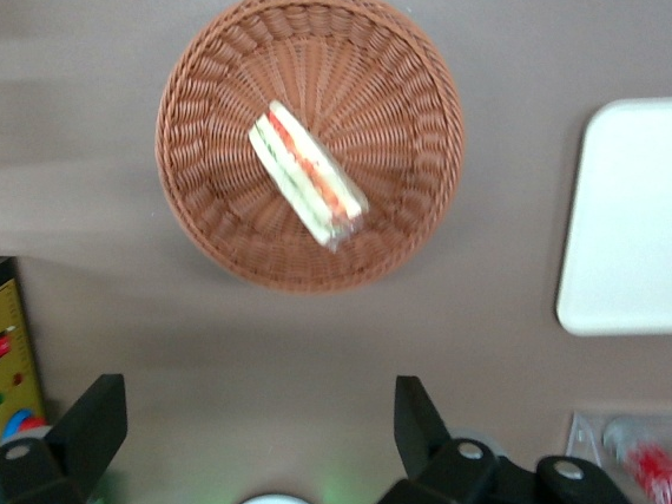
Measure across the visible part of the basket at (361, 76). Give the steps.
Real size ~ 28.8 cm
Edges: (157, 138), (462, 138)
Size in pixels = 462 - 157 = 305 px
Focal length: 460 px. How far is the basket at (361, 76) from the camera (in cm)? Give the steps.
Depth = focal length * real size / size in pixels = 460 * 28.8 / 305 = 43.4 cm
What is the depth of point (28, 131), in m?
0.490
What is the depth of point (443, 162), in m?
0.440
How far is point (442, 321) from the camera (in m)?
0.555
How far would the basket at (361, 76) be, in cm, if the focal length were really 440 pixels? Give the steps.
Depth = focal length * real size / size in pixels = 440 * 28.8 / 305 = 41.5 cm
